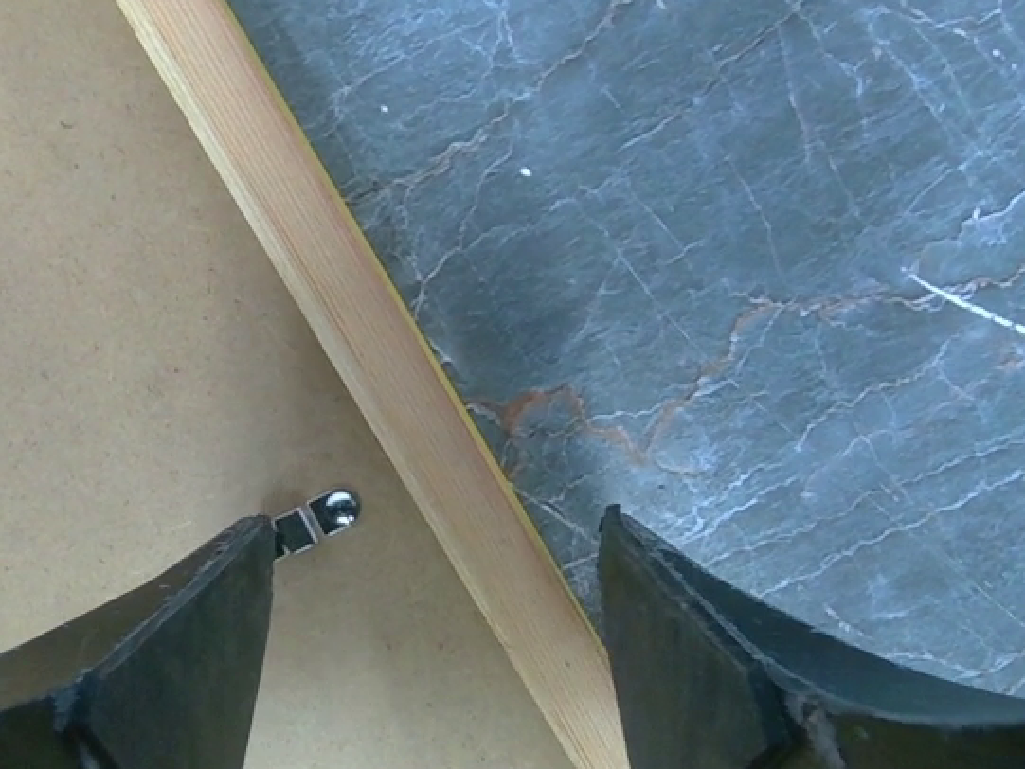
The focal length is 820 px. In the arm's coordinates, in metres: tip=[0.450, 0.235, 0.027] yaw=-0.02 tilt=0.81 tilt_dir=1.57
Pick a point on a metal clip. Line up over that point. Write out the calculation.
Metal clip: pixel (315, 521)
Where the gripper would land: (434, 529)
Offset right in the image: about -0.023 m
Offset up in the image: about 0.001 m
Image right, in the arm's axes = (cos(yaw), sin(yaw)) = (cos(-0.02), sin(-0.02)) = (1.000, -0.020)
Image up, in the arm's axes = (-sin(yaw), cos(yaw)) = (0.020, 1.000)
Move = offset right * image right + offset up * image up = -0.023 * (1.000, -0.020) + 0.001 * (0.020, 1.000) = (-0.023, 0.001) m
Target = tip + move = (0.450, 0.235) + (-0.023, 0.001) = (0.427, 0.236) m
Length of the move = sqrt((-0.023)^2 + 0.001^2) = 0.023 m
Lined up to begin with (within 0.02 m)? 0.023 >= 0.02, so no
